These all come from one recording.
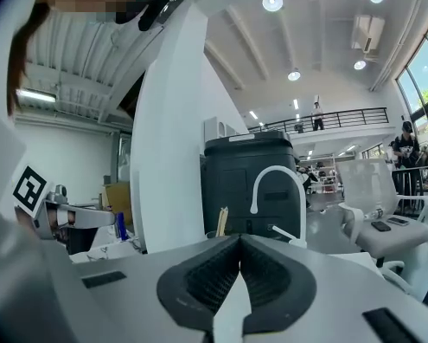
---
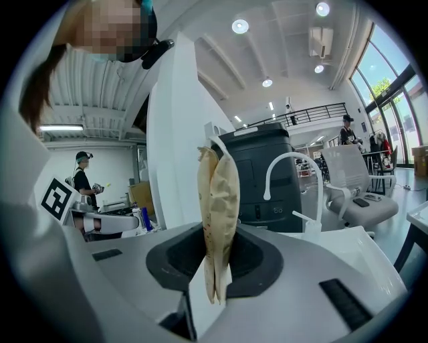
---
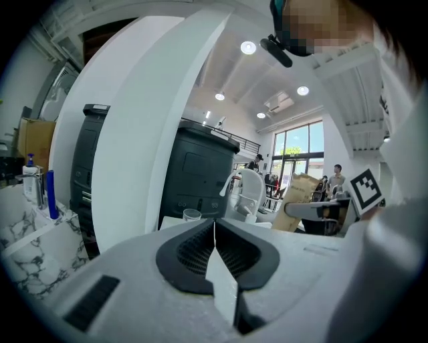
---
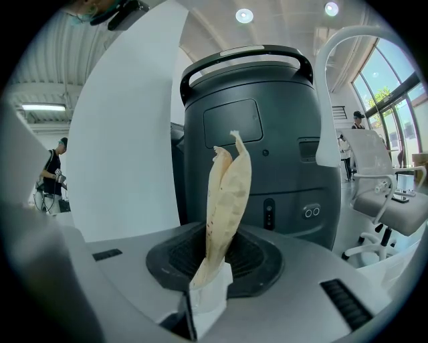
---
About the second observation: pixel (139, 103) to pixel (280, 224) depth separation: 93.6cm
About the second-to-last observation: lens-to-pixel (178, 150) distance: 56.0cm
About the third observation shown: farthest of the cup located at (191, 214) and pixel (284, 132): pixel (284, 132)
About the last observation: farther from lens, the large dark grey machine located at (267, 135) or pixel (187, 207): pixel (187, 207)
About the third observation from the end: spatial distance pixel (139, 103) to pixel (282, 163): 243.0cm
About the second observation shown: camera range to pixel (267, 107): 474.1cm
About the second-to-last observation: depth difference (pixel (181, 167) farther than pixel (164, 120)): 30.4cm
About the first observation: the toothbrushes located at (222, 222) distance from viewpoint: 49.0cm
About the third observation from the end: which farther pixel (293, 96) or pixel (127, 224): pixel (293, 96)
